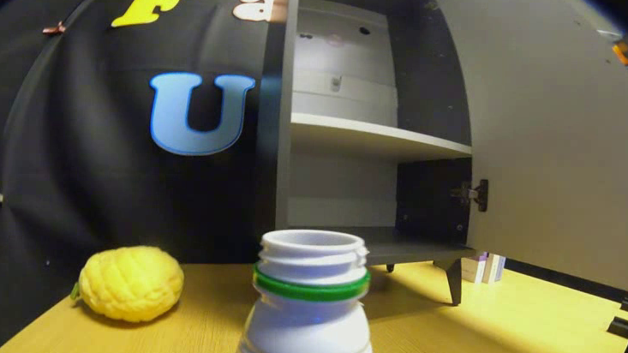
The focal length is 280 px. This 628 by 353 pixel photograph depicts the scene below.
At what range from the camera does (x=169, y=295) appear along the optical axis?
34.3 centimetres

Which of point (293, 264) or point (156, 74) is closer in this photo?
point (293, 264)

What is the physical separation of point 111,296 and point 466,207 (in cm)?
62.6

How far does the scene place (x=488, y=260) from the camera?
1.930 ft

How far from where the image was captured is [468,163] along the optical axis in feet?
1.542

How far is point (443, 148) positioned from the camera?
16.99 inches

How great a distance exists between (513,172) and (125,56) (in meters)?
1.045

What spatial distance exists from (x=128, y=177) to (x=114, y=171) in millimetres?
49

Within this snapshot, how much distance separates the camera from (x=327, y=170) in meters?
0.633

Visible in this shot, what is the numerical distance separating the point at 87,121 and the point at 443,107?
932mm

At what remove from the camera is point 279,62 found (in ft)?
1.190

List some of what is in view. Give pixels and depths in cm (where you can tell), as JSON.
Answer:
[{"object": "dark cabinet", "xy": [348, 144]}, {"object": "table", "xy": [502, 332], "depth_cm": 31.6}, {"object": "yellow bumpy fruit", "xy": [129, 283], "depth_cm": 29.9}, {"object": "white bottle", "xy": [305, 350], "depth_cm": 7.1}]

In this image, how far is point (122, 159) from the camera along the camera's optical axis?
0.630 m

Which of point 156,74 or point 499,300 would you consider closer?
point 499,300

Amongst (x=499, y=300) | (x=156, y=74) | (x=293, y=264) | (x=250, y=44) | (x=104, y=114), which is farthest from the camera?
(x=250, y=44)

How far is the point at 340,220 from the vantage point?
633 mm

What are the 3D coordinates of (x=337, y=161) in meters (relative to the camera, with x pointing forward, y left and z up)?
(0.645, -0.056, 0.041)

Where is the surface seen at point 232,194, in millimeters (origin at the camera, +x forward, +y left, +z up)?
(742, 227, -51)
